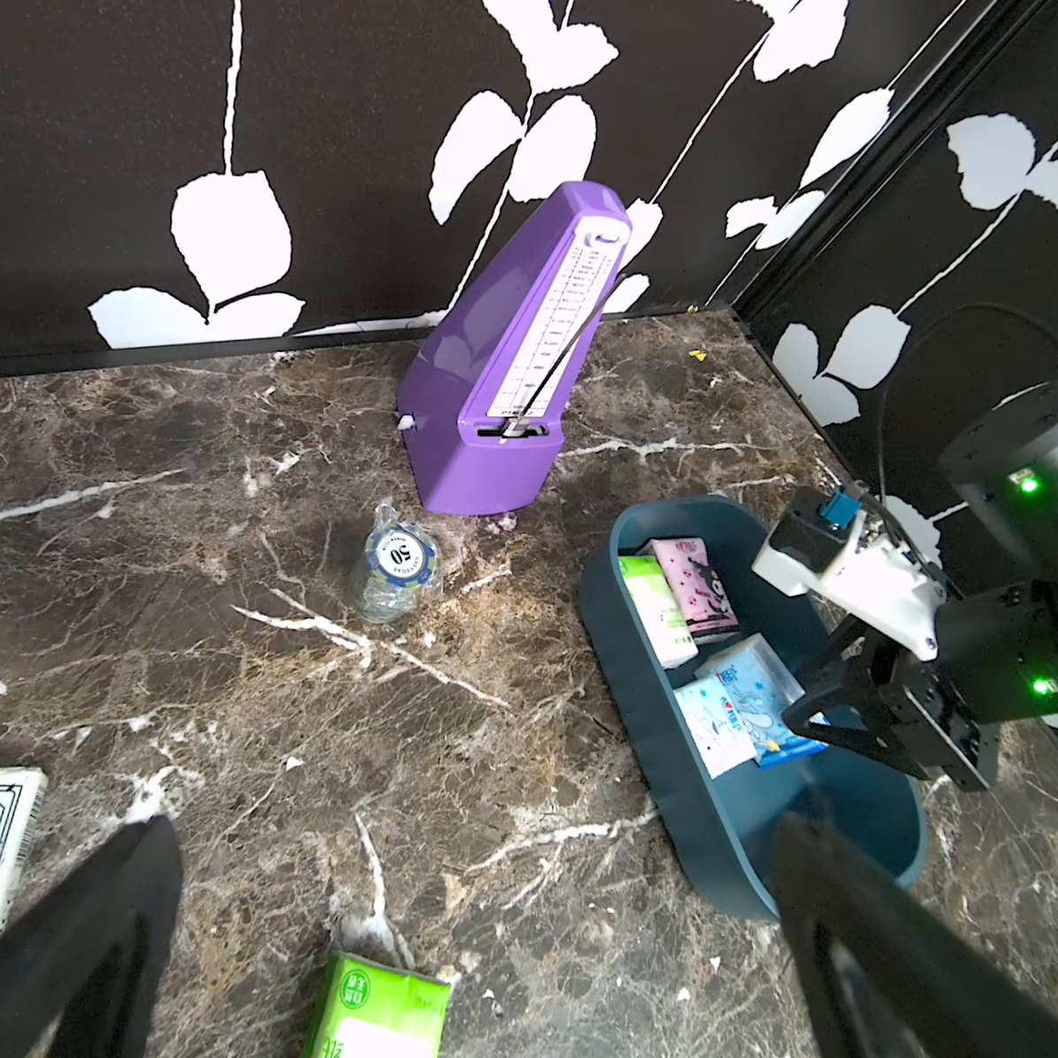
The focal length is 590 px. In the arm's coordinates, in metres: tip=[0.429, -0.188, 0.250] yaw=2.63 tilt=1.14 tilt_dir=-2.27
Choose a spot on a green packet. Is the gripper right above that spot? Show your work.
Green packet: pixel (381, 1016)
Where the gripper would land: (293, 931)
Offset right in the picture ~ 0.037 m
Offset up in the picture ~ -0.027 m
Picture right, in the arm's axes = (cos(yaw), sin(yaw)) = (cos(2.63), sin(2.63)) = (-0.872, 0.490)
Picture up, in the arm's axes = (-sin(yaw), cos(yaw)) = (-0.490, -0.872)
Move = offset right * picture right + offset up * picture up = 0.037 * (-0.872, 0.490) + (-0.027) * (-0.490, -0.872) = (-0.019, 0.042) m
Target = tip + move = (0.429, -0.188) + (-0.019, 0.042) = (0.410, -0.146) m
Length of the move = sqrt((-0.019)**2 + 0.042**2) = 0.046 m
Lined up (within 0.02 m)? 0.046 >= 0.02, so no
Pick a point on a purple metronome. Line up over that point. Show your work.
Purple metronome: pixel (487, 387)
Where the gripper would land: (293, 931)
Offset right in the picture ~ 0.054 m
Offset up in the picture ~ 0.256 m
Picture right, in the arm's axes = (cos(yaw), sin(yaw)) = (cos(2.63), sin(2.63)) = (-0.872, 0.490)
Picture up, in the arm's axes = (-sin(yaw), cos(yaw)) = (-0.490, -0.872)
Move = offset right * picture right + offset up * picture up = 0.054 * (-0.872, 0.490) + 0.256 * (-0.490, -0.872) = (-0.173, -0.197) m
Target = tip + move = (0.429, -0.188) + (-0.173, -0.197) = (0.256, -0.385) m
Length of the move = sqrt((-0.173)**2 + (-0.197)**2) = 0.262 m
Lined up already (within 0.02 m)? 0.262 >= 0.02, so no
